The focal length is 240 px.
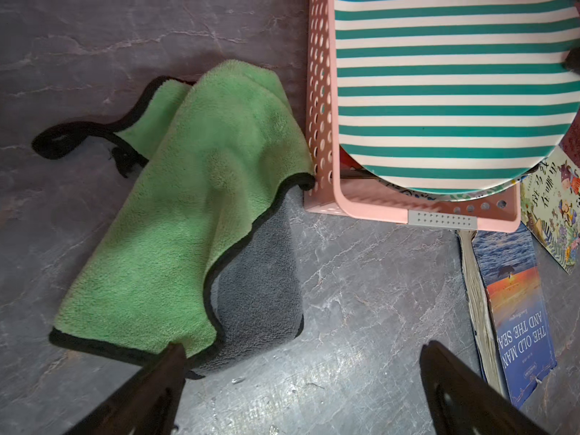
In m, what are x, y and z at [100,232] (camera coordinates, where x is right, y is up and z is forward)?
(-0.149, -0.011, 0.202)

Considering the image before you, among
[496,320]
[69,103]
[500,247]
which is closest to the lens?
[69,103]

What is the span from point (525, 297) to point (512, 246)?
0.069 m

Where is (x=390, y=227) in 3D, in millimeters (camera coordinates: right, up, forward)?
(119, -11, 282)

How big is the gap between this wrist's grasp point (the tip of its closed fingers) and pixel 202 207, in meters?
0.146

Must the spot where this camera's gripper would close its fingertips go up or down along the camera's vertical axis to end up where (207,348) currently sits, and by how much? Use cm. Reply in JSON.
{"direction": "down", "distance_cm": 4.7}

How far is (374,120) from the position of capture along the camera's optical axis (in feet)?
0.780

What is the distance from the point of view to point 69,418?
18.3 centimetres

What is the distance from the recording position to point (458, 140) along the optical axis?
0.221 metres

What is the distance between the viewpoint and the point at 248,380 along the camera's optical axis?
0.220 metres

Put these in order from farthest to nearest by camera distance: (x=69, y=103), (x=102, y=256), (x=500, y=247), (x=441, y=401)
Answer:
(x=500, y=247) → (x=69, y=103) → (x=102, y=256) → (x=441, y=401)

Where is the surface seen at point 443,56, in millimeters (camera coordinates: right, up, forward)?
(153, 151, 234)

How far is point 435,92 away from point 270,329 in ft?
0.851

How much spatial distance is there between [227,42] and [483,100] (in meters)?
0.254

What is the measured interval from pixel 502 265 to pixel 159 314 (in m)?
0.403

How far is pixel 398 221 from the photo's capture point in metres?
0.185

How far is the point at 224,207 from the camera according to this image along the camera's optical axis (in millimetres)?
197

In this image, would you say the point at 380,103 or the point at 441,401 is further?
the point at 380,103

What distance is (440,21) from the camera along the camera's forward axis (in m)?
0.238

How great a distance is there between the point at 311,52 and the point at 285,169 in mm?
129

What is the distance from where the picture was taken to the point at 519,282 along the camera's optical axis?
322 mm

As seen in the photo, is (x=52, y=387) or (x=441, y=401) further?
(x=52, y=387)

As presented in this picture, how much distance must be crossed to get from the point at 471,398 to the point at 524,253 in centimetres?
39.6

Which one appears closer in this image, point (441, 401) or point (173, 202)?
point (441, 401)

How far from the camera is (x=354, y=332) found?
0.255 m

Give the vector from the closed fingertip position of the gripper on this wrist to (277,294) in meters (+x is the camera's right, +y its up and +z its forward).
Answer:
(-0.016, -0.015, 0.124)

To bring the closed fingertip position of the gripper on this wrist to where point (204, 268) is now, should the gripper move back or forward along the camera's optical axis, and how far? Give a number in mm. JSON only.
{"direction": "forward", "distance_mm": 114}
